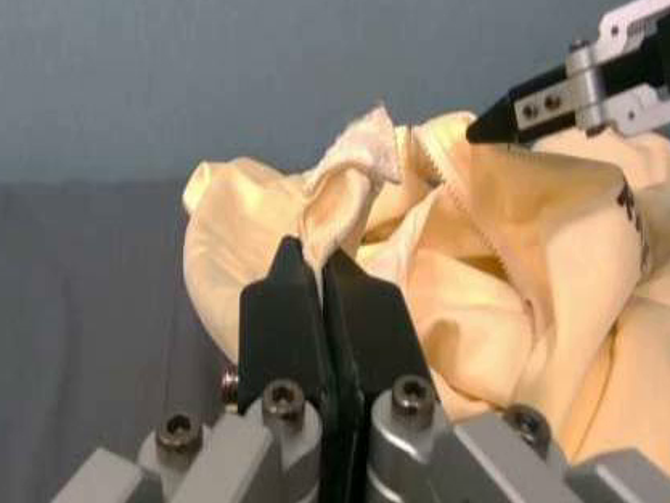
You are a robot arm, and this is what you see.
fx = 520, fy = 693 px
Input: When you look at this photo, can you tell me which of the two, point (453, 238) or point (441, 460), is positioned farther away from the camera that took it?
Output: point (453, 238)
Input: Can you estimate how far point (453, 238) is from point (273, 479)? Give it in millimeters.
Output: 235
Input: How far is point (495, 57) from point (87, 394)? Give it in millimeters.
Output: 471
Input: Point (383, 468) to point (441, 460), how far? Give it in millimeters.
Output: 12
